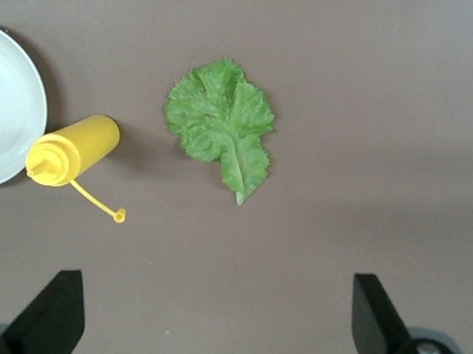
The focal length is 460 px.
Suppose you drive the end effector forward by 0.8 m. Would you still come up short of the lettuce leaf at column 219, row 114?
Nope.
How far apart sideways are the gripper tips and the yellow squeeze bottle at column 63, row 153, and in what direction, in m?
Left 0.15 m.
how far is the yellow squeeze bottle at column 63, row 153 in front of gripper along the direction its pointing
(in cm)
24 cm.
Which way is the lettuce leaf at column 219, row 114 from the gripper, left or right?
Left.
